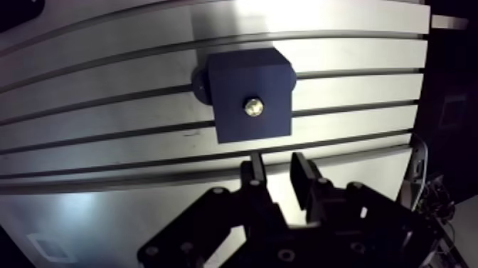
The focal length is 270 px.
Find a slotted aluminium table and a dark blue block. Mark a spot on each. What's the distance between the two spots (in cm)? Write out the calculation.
Slotted aluminium table: pixel (107, 146), depth ≈ 34.4 cm
Dark blue block: pixel (245, 74), depth ≈ 23.6 cm
Gap in the image plane ≈ 19.2 cm
Depth gap = 34.4 - 23.6 = 10.8 cm
Distance = sqrt(gap in the image plane^2 + depth gap^2) = sqrt(19.2^2 + 10.8^2) = 22.0 cm
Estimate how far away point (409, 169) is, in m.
0.394
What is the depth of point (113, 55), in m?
0.289
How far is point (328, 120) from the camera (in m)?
0.344
